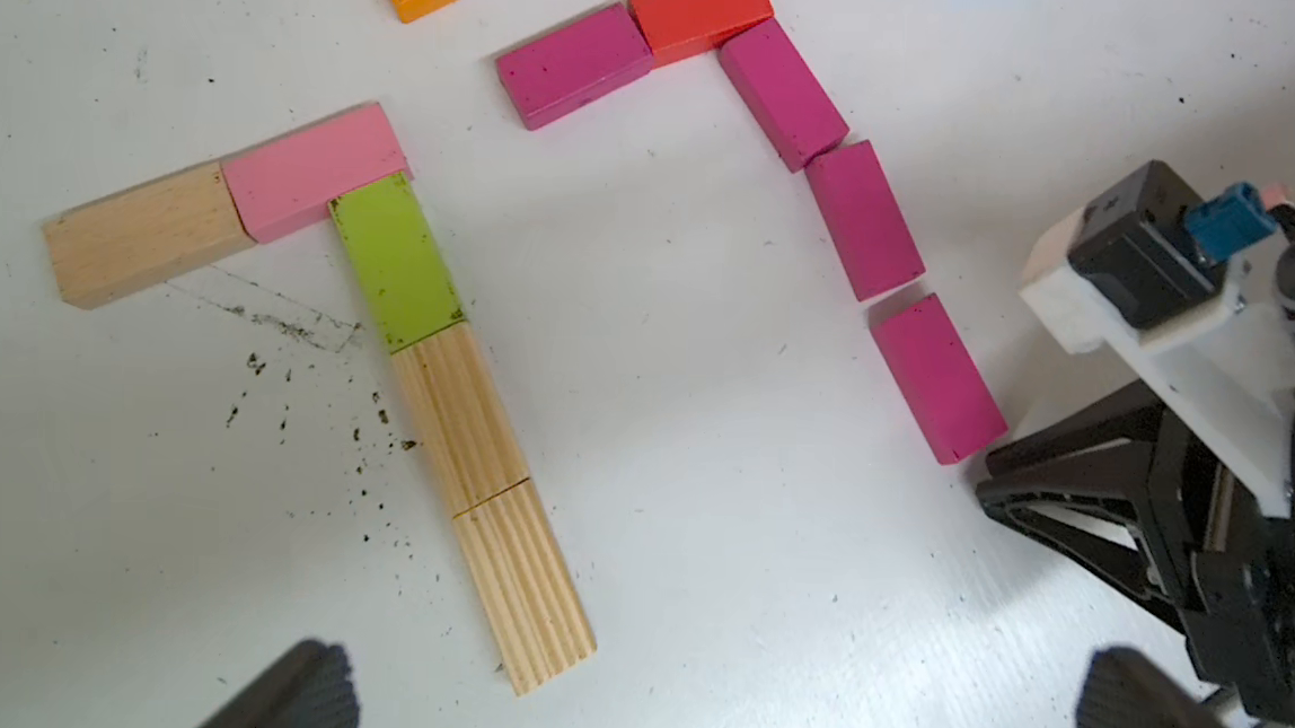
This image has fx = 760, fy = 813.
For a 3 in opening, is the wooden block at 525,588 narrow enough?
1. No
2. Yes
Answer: 2.
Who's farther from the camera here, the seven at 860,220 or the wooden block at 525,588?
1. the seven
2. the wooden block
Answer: 1.
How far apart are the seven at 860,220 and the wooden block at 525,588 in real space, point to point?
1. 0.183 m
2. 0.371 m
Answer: 1.
